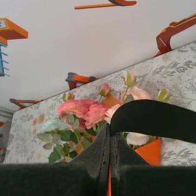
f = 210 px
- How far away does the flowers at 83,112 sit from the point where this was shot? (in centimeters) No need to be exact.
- Approximately 51cm.
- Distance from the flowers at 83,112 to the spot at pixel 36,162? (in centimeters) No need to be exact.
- Looks like 32cm.
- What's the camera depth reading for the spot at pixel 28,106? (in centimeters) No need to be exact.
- Estimated at 92cm.
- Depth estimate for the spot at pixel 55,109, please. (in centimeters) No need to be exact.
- Close to 74cm.
